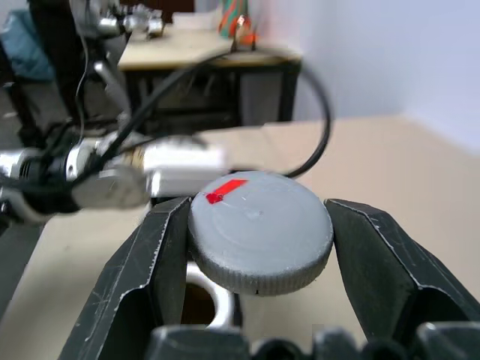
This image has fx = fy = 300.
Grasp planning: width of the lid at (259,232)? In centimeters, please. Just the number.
4.5
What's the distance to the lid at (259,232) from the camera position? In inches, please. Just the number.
3.6
